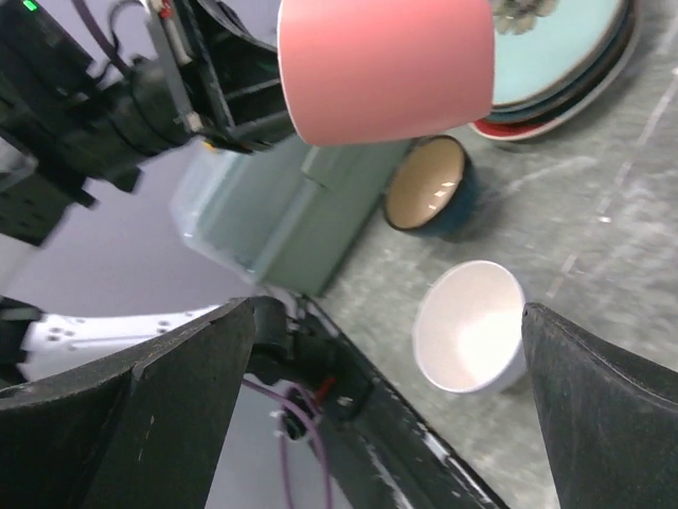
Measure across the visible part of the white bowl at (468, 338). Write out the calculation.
Real size ~ 11.6 cm
Edge pixels: (468, 262), (470, 392)
Apparent size = sqrt((470 - 468)**2 + (392 - 262)**2) = 130 px
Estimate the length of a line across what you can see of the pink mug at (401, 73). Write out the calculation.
Real size ~ 10.2 cm
Edge pixels: (281, 73), (493, 73)
Apparent size = 493 - 281 = 212 px
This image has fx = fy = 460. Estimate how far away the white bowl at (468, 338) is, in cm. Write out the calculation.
Distance = focal length * real size / apparent size = 460 * 11.6 / 130 = 41.0 cm
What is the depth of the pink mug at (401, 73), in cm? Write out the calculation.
Distance = focal length * real size / apparent size = 460 * 10.2 / 212 = 22.1 cm
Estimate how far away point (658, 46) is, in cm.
45.6
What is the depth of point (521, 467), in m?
0.379
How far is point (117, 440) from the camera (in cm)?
8.0
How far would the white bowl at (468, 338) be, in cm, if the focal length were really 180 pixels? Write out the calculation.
Distance = focal length * real size / apparent size = 180 * 11.6 / 130 = 16.1 cm
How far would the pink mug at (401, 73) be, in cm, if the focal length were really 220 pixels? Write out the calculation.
Distance = focal length * real size / apparent size = 220 * 10.2 / 212 = 10.6 cm
